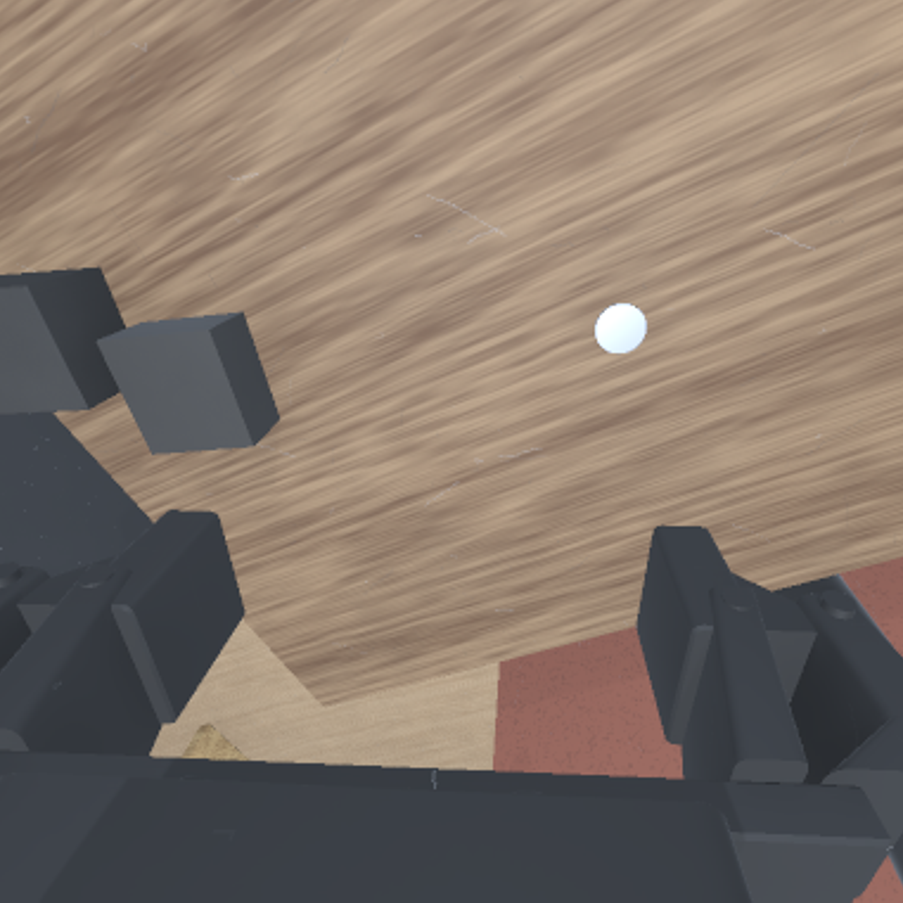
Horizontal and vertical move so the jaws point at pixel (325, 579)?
left: 10.5 cm, then down: 15.4 cm
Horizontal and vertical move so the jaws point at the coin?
right: 6.3 cm, then up: 1.0 cm
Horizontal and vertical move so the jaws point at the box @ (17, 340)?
left: 19.3 cm, then up: 1.2 cm
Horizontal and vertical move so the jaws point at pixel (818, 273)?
right: 14.8 cm, then up: 3.5 cm
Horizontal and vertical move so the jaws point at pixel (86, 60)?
left: 15.5 cm, then up: 11.4 cm
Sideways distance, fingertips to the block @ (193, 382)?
left: 13.1 cm
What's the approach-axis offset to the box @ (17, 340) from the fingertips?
12.6 cm
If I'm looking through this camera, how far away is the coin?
24.3 cm
